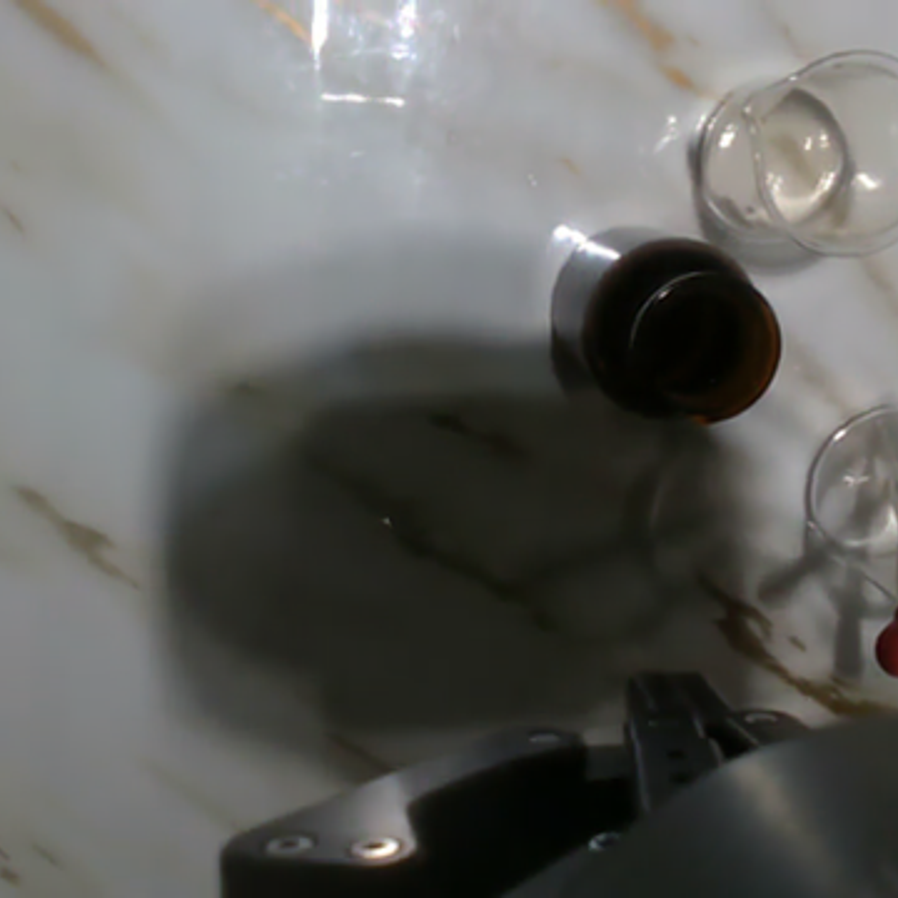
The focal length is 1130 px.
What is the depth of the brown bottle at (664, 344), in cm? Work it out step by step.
Physical size ≈ 5.3 cm
Edge pixels: (658, 416), (675, 237)
Apparent size = √((675 − 658)² + (416 − 237)²) = 180 px
Depth = focal length × physical size / apparent size = 1130 × 5.3 / 180 = 33.3 cm
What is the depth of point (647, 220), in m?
0.404
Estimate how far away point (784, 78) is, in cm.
39.5
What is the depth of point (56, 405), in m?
0.399
